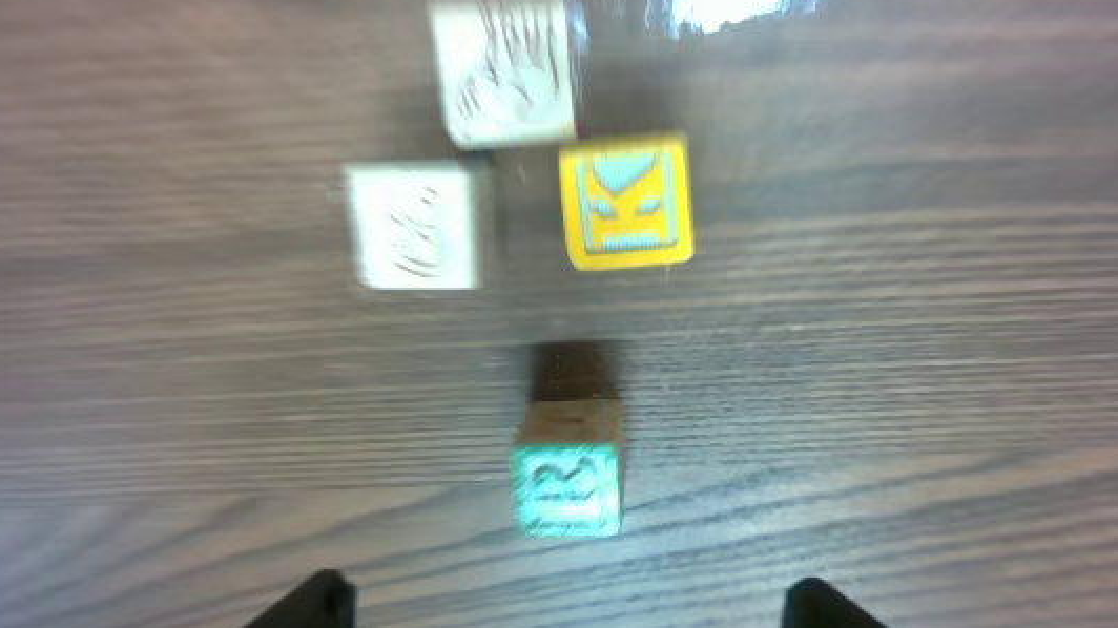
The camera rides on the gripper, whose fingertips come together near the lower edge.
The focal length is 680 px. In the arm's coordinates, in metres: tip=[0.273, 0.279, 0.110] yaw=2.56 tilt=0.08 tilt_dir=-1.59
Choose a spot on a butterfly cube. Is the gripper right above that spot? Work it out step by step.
Butterfly cube: at (566, 450)
Where the gripper would land: (607, 335)
Error right in the image ≈ -0.010 m
Error up in the image ≈ -0.022 m
Image right, in the arm's axes = (cos(yaw), sin(yaw)) = (cos(2.56), sin(2.56)) = (-0.836, 0.549)
Image up, in the arm's axes = (-sin(yaw), cos(yaw)) = (-0.549, -0.836)
Move = error right · image right + error up · image up = -0.010 · (-0.836, 0.549) + (-0.022) · (-0.549, -0.836) = (0.020, 0.013) m
New position = tip + move = (0.273, 0.279) + (0.020, 0.013) = (0.293, 0.292) m
Length of the move = √(0.020² + 0.013²) = 0.024 m
Lined up (within 0.02 m)? 0.024 ≥ 0.02, so no
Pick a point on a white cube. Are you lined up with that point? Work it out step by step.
White cube: at (417, 198)
Where the gripper would land: (607, 335)
Error right in the image ≈ -0.047 m
Error up in the image ≈ 0.044 m
Image right, in the arm's axes = (cos(yaw), sin(yaw)) = (cos(2.56), sin(2.56)) = (-0.836, 0.549)
Image up, in the arm's axes = (-sin(yaw), cos(yaw)) = (-0.549, -0.836)
Move = error right · image right + error up · image up = -0.047 · (-0.836, 0.549) + 0.044 · (-0.549, -0.836) = (0.015, -0.063) m
New position = tip + move = (0.273, 0.279) + (0.015, -0.063) = (0.288, 0.216) m
Length of the move = √(0.015² + (-0.063)²) = 0.065 m
Lined up (within 0.02 m)? 0.065 ≥ 0.02, so no
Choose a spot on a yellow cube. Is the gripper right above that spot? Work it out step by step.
Yellow cube: at (623, 175)
Where the gripper would land: (607, 335)
Error right in the image ≈ 0.004 m
Error up in the image ≈ 0.050 m
Image right, in the arm's axes = (cos(yaw), sin(yaw)) = (cos(2.56), sin(2.56)) = (-0.836, 0.549)
Image up, in the arm's axes = (-sin(yaw), cos(yaw)) = (-0.549, -0.836)
Move = error right · image right + error up · image up = 0.004 · (-0.836, 0.549) + 0.050 · (-0.549, -0.836) = (-0.031, -0.040) m
New position = tip + move = (0.273, 0.279) + (-0.031, -0.040) = (0.242, 0.239) m
Length of the move = √((-0.031)² + (-0.040)²) = 0.051 m
Lined up (within 0.02 m)? 0.051 ≥ 0.02, so no
